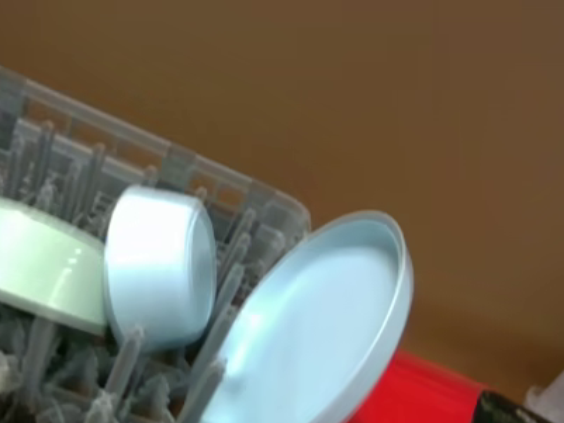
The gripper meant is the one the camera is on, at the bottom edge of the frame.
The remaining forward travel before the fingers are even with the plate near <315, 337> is 19 centimetres.
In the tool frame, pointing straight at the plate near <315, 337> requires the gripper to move down.
